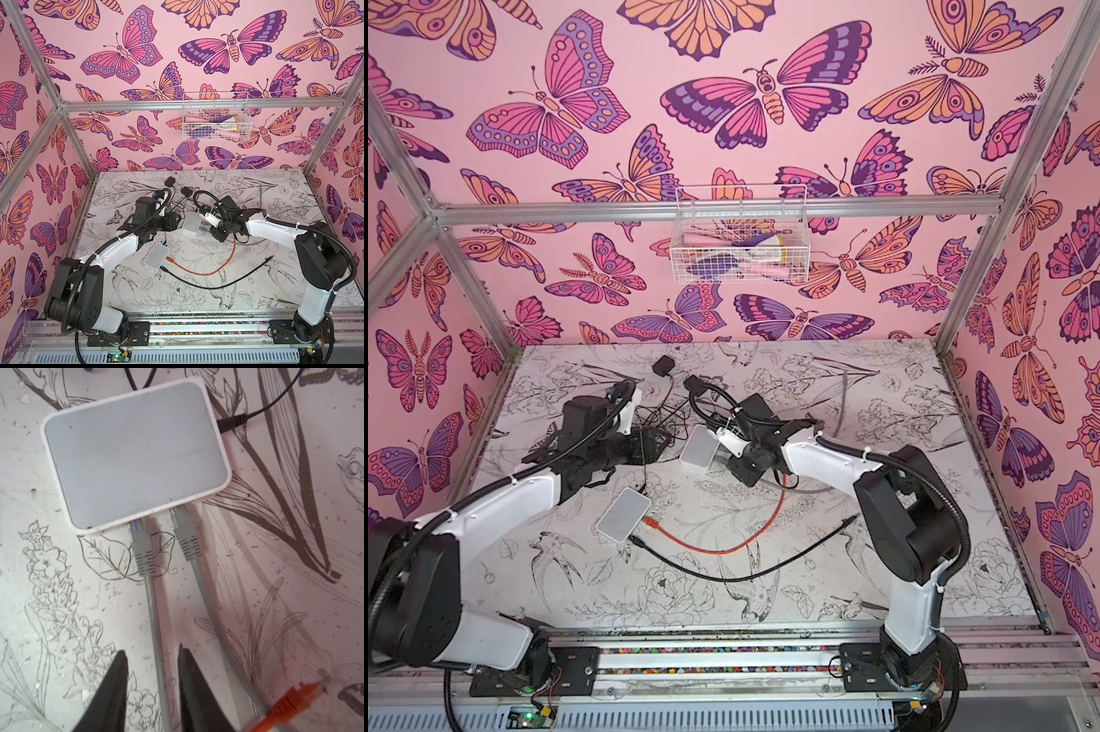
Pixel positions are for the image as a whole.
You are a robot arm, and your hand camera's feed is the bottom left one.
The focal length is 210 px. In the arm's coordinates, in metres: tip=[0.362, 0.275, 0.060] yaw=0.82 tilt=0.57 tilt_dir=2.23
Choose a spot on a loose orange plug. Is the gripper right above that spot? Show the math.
Loose orange plug: pixel (298, 698)
Going straight down, the gripper lands at: (143, 630)
Gap right in the picture ≈ 0.099 m
Gap up in the picture ≈ -0.039 m
Picture right, in the arm's axes = (cos(yaw), sin(yaw)) = (cos(0.82), sin(0.82)) = (0.682, 0.731)
Picture up, in the arm's axes = (-sin(yaw), cos(yaw)) = (-0.731, 0.682)
Move = gap right · picture right + gap up · picture up = 0.099 · (0.682, 0.731) + (-0.039) · (-0.731, 0.682) = (0.096, 0.046) m
Goal = tip + move = (0.362, 0.275) + (0.096, 0.046) = (0.458, 0.321) m
Length of the move = √(0.096² + 0.046²) = 0.106 m
Lined up (within 0.02 m)? 0.106 ≥ 0.02, so no
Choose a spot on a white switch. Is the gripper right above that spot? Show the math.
White switch: pixel (134, 453)
Going straight down, the gripper lands at: (143, 630)
Gap right in the picture ≈ -0.007 m
Gap up in the picture ≈ 0.104 m
Picture right, in the arm's axes = (cos(yaw), sin(yaw)) = (cos(0.82), sin(0.82)) = (0.682, 0.731)
Picture up, in the arm's axes = (-sin(yaw), cos(yaw)) = (-0.731, 0.682)
Move = gap right · picture right + gap up · picture up = -0.007 · (0.682, 0.731) + 0.104 · (-0.731, 0.682) = (-0.081, 0.066) m
Goal = tip + move = (0.362, 0.275) + (-0.081, 0.066) = (0.281, 0.341) m
Length of the move = √((-0.081)² + 0.066²) = 0.104 m
Lined up (within 0.02 m)? 0.104 ≥ 0.02, so no
